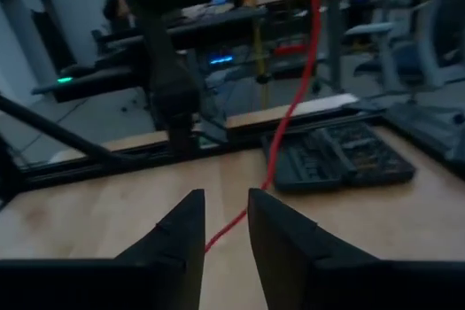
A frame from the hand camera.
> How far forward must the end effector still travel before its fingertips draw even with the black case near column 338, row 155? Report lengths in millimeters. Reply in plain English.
291 mm or so.
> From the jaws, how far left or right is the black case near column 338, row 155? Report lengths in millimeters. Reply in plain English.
191 mm to the right, more or less.
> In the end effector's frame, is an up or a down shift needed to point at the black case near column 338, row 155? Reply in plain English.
The gripper should go down.
